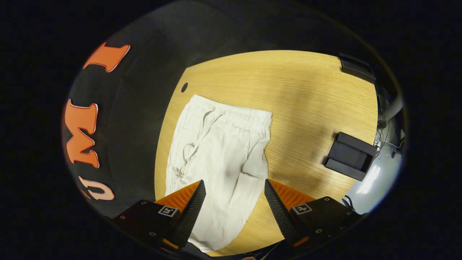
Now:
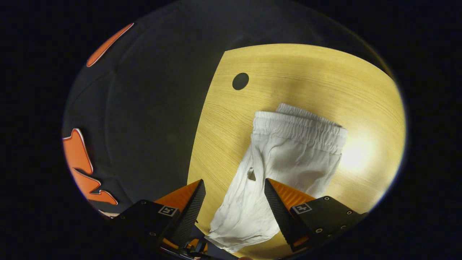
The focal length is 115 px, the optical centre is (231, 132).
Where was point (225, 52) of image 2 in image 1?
[186, 68]
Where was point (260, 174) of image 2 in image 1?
[179, 133]
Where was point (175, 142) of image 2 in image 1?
[148, 127]
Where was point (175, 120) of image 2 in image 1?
[150, 111]
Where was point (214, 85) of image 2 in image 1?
[176, 90]
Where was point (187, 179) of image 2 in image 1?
[155, 159]
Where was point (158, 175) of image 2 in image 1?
[134, 151]
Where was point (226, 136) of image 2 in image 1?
[173, 119]
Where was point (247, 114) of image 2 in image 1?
[183, 104]
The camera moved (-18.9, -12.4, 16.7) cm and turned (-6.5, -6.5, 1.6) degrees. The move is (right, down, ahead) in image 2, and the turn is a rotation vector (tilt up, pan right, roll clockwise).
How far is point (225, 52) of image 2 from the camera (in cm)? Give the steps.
In image 1: (186, 68)
Lens distortion: too large to triangulate
Depth ≈ 35.3 cm
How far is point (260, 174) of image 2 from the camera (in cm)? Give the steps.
In image 1: (179, 133)
Lens distortion: too large to triangulate
Depth ≈ 20.3 cm
